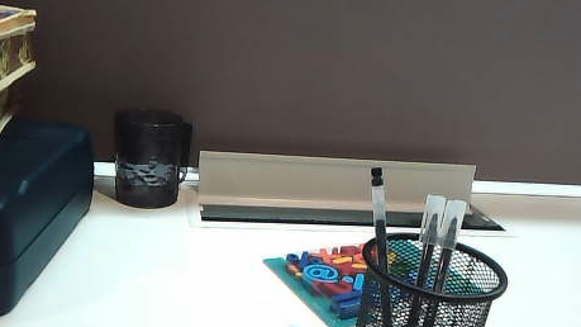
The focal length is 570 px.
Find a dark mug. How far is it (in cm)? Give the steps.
Location: (153, 140)
Endpoints: (153, 110), (153, 207)
Size in pixels = 207 − 110 = 97 px
True size ≈ 11.4 cm
Distance from the camera = focal length × true size ÷ size in pixels = 570 × 11.4 ÷ 97 = 67.0 cm
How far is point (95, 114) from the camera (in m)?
0.694
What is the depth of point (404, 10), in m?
0.699
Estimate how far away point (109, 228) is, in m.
0.601
